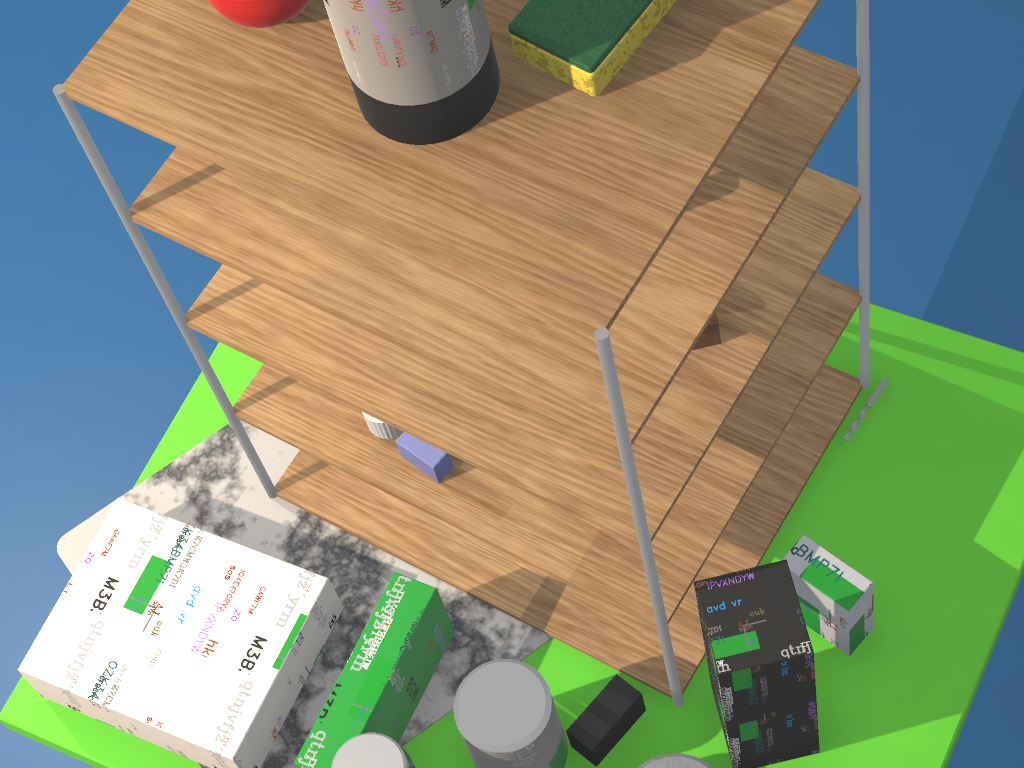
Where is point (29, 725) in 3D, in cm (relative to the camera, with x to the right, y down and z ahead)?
(-39.5, 27.9, 181.7)

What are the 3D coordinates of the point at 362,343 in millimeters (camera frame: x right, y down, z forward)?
(-108, -29, 1604)

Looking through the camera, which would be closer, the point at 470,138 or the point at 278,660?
the point at 470,138

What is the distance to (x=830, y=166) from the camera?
2.926m

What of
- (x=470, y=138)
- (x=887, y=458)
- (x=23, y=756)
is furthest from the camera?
(x=23, y=756)

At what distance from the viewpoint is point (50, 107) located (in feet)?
10.366

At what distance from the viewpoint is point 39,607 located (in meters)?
2.773

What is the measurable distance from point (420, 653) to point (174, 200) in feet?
1.427

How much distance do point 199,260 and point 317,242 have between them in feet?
5.068

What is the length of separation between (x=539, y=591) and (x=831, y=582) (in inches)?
9.88

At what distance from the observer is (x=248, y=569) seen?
5.865ft

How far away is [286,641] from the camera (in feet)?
5.748

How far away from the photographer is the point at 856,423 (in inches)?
72.47

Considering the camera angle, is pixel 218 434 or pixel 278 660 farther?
pixel 218 434

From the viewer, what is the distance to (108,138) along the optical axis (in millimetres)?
3118

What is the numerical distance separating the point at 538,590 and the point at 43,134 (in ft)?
5.207

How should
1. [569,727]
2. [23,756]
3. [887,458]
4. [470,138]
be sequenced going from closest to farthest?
[470,138] < [569,727] < [887,458] < [23,756]

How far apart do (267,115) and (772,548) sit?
0.644 meters

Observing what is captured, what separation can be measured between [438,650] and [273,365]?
12.05 inches

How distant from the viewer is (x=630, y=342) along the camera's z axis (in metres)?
1.408

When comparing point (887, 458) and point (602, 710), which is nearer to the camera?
point (602, 710)

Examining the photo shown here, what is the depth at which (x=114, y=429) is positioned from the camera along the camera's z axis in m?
2.884

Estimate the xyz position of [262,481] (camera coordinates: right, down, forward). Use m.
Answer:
(-0.209, 0.081, 1.857)
